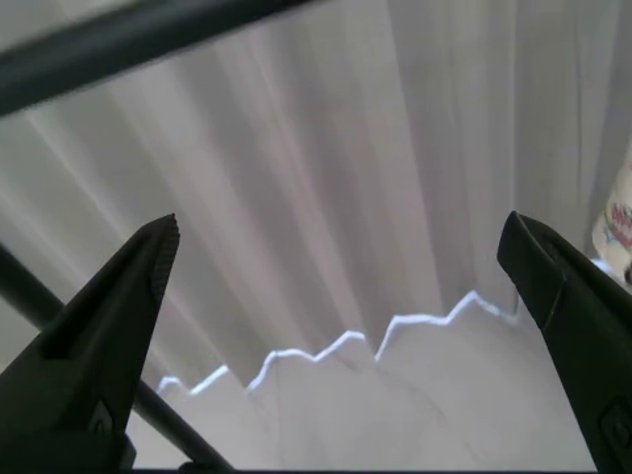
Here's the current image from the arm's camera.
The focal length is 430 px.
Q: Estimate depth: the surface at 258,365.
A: 1.341 m
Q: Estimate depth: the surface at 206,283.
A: 1.111 m
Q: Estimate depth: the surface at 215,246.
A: 1.051 m
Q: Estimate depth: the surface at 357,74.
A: 0.824 m
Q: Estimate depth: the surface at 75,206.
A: 0.901 m
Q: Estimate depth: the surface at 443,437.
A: 1.072 m
